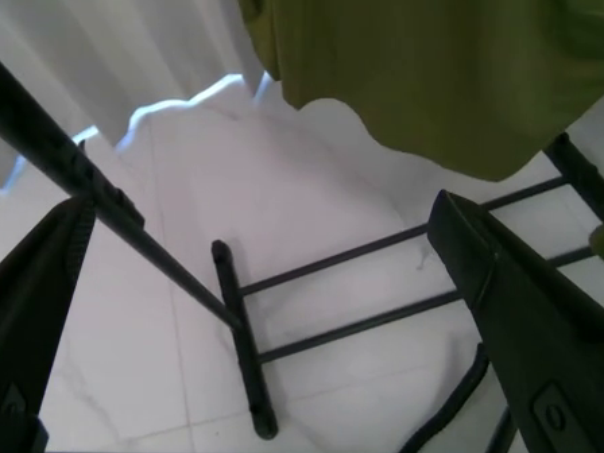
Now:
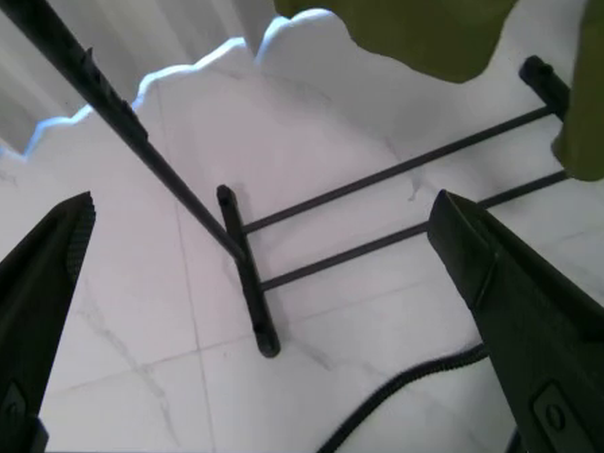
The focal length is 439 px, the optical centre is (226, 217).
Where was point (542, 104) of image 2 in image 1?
[558, 174]
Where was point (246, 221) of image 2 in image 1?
[243, 283]
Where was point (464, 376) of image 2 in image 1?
out of view
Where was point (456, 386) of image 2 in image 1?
out of view
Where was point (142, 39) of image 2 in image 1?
[134, 74]
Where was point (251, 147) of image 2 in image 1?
[248, 198]
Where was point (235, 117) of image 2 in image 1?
[231, 163]
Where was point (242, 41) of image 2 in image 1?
[240, 78]
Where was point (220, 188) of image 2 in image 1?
[215, 243]
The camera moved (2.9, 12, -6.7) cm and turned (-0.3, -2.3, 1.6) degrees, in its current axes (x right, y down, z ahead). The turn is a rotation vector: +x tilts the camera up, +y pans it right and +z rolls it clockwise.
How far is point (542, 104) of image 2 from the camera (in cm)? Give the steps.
Match in image 1: (558, 174)
Lens distortion: small
Corrected for the turn = (558, 174) rotated by (0.3, 2.3, -1.6) degrees = (585, 160)
Parallax in y = 160 - 104 = 56 px
Pixels from centre = 160 - 217 = -57 px
Depth = (focal length × move down - pixels from centre × move ahead) / parallax = (439 × 12 - (-57) × (-6.7)) / 56 = (5268 - 381.9) / 56 = 4886.1 / 56 = 87.3 cm
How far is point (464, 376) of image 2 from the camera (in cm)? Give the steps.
Match in image 1: out of view, so can't triangulate
Depth by eye ≈ 71.8 cm
